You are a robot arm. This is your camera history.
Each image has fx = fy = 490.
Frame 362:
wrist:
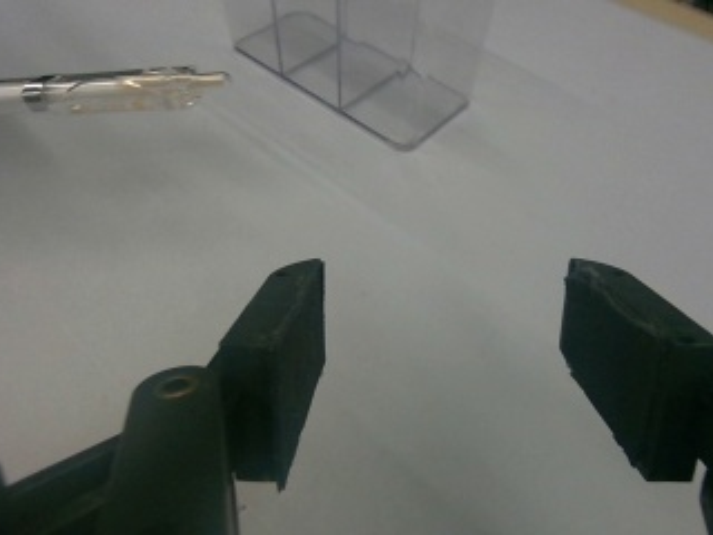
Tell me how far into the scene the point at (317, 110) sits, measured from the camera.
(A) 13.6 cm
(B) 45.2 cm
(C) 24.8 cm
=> C
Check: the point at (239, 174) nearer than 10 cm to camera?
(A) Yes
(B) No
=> B
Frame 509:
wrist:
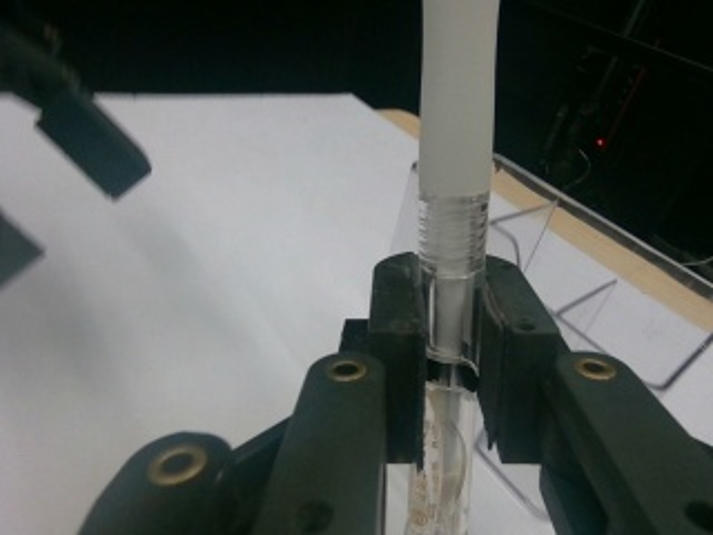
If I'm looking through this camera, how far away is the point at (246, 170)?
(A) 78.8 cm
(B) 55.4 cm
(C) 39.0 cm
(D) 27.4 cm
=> C
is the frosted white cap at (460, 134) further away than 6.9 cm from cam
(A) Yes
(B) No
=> A
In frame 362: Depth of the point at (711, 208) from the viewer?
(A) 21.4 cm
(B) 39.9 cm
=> A
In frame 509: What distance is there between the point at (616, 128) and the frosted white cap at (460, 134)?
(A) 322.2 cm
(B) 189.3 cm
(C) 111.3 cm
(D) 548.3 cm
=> B
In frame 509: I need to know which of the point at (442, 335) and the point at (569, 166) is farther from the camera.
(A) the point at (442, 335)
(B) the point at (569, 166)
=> B
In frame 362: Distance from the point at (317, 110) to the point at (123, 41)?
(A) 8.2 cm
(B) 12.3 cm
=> B
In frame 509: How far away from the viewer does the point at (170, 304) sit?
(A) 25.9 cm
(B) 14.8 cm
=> A
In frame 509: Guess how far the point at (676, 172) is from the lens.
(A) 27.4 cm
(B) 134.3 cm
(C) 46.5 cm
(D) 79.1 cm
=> B
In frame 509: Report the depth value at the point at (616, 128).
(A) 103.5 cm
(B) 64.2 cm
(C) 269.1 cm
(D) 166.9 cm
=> D
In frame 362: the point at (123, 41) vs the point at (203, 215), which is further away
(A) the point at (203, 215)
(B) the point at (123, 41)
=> B
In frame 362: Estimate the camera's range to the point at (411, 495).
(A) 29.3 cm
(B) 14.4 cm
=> B
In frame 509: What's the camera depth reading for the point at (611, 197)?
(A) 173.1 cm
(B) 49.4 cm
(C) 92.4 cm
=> A
